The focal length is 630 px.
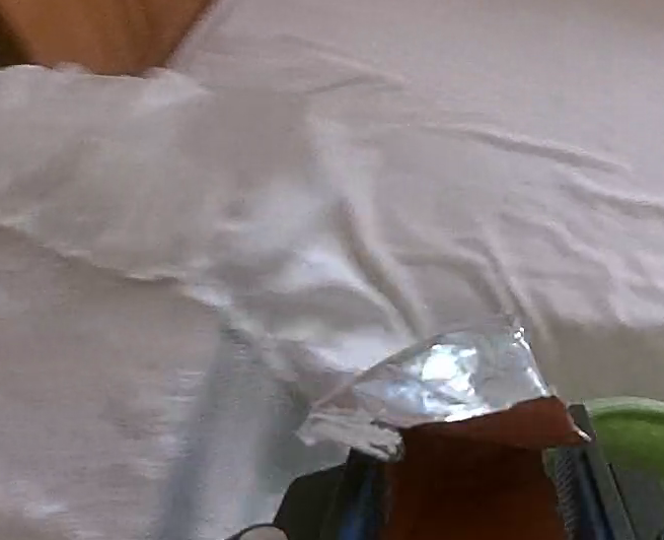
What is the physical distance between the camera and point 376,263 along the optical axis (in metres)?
0.61

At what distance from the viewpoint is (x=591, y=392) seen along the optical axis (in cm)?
53.2

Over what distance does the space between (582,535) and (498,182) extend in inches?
23.32

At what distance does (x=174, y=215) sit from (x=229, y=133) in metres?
0.04

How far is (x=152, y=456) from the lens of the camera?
0.21m

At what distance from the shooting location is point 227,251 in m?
0.25

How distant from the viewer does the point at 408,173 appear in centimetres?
65.9

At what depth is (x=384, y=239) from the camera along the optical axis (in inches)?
24.31

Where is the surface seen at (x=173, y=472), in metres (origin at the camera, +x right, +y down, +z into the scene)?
(-0.060, 0.072, 0.216)

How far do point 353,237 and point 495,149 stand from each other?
0.19 meters

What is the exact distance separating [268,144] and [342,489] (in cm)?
20.1

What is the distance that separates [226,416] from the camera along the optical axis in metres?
0.25

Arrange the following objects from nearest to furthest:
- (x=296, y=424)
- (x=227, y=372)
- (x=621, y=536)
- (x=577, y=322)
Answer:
1. (x=621, y=536)
2. (x=227, y=372)
3. (x=296, y=424)
4. (x=577, y=322)

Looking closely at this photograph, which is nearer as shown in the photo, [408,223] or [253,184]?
[253,184]

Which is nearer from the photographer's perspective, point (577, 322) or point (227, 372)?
point (227, 372)

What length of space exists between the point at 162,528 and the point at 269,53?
2.249 ft

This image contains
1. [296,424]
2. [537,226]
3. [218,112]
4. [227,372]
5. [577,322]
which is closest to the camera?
[227,372]

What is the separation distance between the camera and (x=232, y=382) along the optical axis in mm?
249

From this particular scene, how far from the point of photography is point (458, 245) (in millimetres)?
605

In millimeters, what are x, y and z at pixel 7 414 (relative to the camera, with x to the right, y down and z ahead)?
(-137, 57, 229)

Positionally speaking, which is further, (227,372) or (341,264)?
(341,264)

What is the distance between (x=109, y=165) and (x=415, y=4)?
0.66 metres

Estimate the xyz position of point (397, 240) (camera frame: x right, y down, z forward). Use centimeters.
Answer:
(6.5, -3.0, 61.6)
